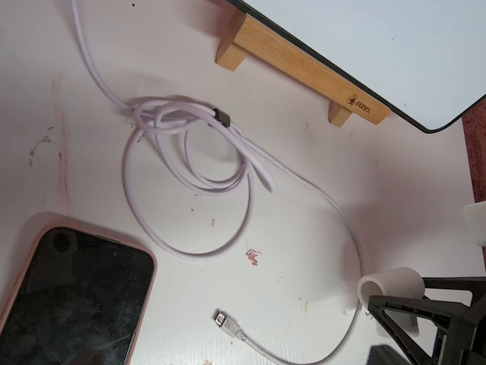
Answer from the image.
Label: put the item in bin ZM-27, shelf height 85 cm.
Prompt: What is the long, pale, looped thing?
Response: A charging cable.

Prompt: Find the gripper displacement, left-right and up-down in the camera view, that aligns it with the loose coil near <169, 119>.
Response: Jog 2.1 inches left and 1.7 inches up.

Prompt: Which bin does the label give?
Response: ZM-27

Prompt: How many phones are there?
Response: There is one phone.

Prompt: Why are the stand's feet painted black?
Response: They aren't; they're light brown wood.

